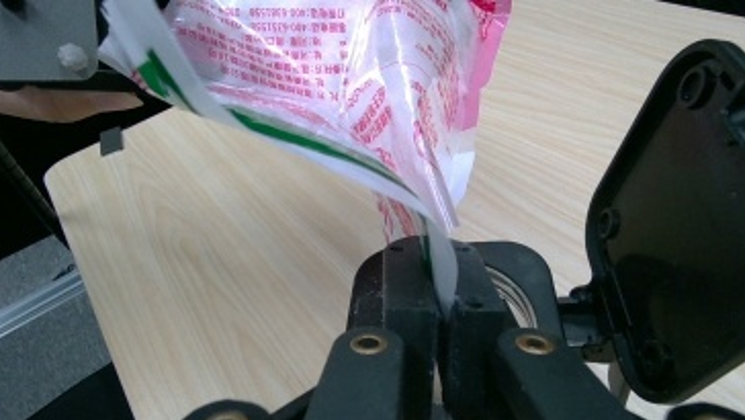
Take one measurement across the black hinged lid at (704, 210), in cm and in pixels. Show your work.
Actual size ~ 7.9 cm
Edges: (704, 42), (704, 384)
Apparent size = 384 - 42 = 342 px
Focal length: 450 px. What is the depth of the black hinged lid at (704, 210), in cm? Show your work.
Distance from the camera = focal length * actual size / apparent size = 450 * 7.9 / 342 = 10.4 cm
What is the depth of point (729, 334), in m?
0.091
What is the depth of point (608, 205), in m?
0.148
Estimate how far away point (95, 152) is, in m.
0.429
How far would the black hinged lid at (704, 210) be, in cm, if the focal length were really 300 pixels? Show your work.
Distance from the camera = focal length * actual size / apparent size = 300 * 7.9 / 342 = 6.9 cm
